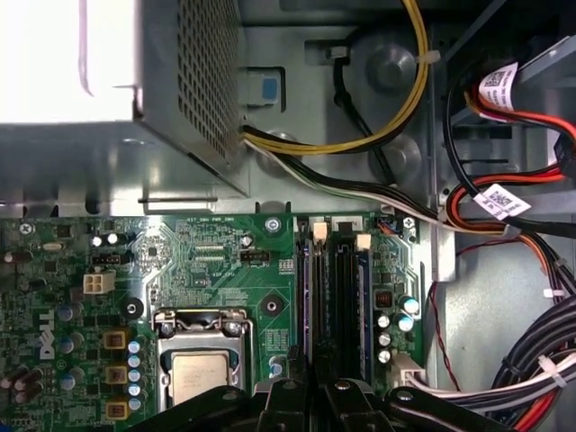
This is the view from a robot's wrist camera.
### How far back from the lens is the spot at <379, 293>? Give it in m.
0.185 metres from the camera.

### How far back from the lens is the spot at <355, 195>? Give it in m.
0.191 metres from the camera.

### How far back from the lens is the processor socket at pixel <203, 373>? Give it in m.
0.184 metres from the camera.

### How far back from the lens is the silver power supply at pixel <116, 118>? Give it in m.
0.050 metres from the camera.

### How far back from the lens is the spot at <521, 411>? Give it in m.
0.141 metres from the camera.

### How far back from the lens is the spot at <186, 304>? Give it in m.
0.190 metres from the camera.

